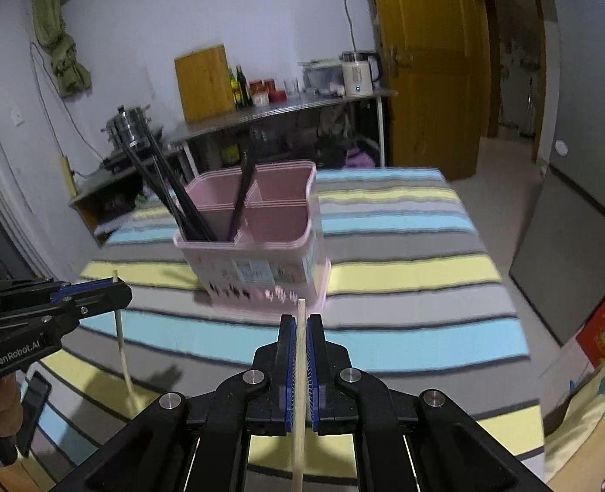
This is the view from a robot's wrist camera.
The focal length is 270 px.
measured depth of point (178, 46) (millimeters):
1130
camera proximity point (397, 98) vs point (107, 308):
point (107, 308)
camera-to-pink divided utensil basket at (256, 264) distance (millimeters):
250
deeper object, point (259, 245) vs point (122, 100):
point (122, 100)
closest to lens, point (296, 71) or the yellow door at (426, 63):
yellow door at (426, 63)
camera depth of the steel counter at (265, 111) (millimeters):
1166
